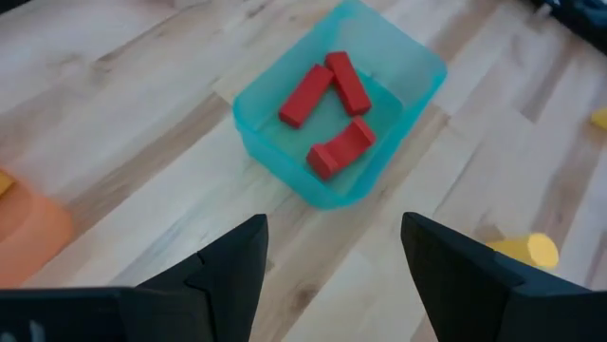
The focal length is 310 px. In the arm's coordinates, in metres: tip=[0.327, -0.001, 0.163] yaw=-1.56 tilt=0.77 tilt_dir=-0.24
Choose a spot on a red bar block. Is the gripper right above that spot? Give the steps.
Red bar block: at (334, 155)
Going straight down, the gripper lands at: (273, 270)
Error right in the image: about 0.054 m
Error up in the image: about 0.107 m
Image right, in the arm's axes = (cos(yaw), sin(yaw)) = (cos(-1.56), sin(-1.56)) = (0.011, -1.000)
Image up, in the arm's axes = (-sin(yaw), cos(yaw)) = (1.000, 0.011)
Move = error right * image right + error up * image up = 0.054 * (0.011, -1.000) + 0.107 * (1.000, 0.011) = (0.108, -0.053) m
Target = tip + move = (0.327, -0.001) + (0.108, -0.053) = (0.435, -0.054) m
Length of the move = sqrt(0.108^2 + (-0.053)^2) = 0.120 m
Lined up (within 0.02 m)? 0.120 >= 0.02, so no
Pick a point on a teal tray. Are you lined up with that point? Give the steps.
Teal tray: at (401, 70)
Going straight down, the gripper lands at: (273, 270)
Error right in the image: about 0.127 m
Error up in the image: about 0.206 m
Image right, in the arm's axes = (cos(yaw), sin(yaw)) = (cos(-1.56), sin(-1.56)) = (0.011, -1.000)
Image up, in the arm's axes = (-sin(yaw), cos(yaw)) = (1.000, 0.011)
Move = error right * image right + error up * image up = 0.127 * (0.011, -1.000) + 0.206 * (1.000, 0.011) = (0.207, -0.125) m
Target = tip + move = (0.327, -0.001) + (0.207, -0.125) = (0.534, -0.126) m
Length of the move = sqrt(0.207^2 + (-0.125)^2) = 0.242 m
Lined up (within 0.02 m)? 0.242 >= 0.02, so no
